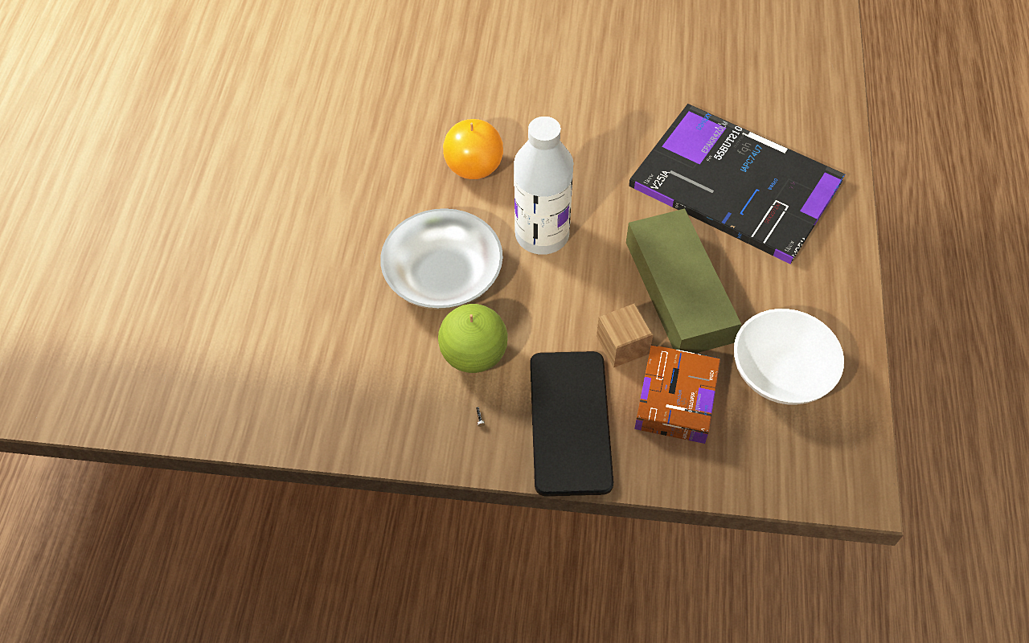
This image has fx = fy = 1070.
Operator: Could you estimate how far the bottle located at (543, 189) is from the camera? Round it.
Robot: 102 centimeters.
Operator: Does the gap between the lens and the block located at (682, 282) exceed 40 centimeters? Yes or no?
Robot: Yes.
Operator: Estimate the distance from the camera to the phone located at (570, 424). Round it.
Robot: 100 centimeters.
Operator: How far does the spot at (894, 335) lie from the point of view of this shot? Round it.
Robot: 177 centimeters.
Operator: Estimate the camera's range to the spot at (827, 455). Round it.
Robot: 99 centimeters.
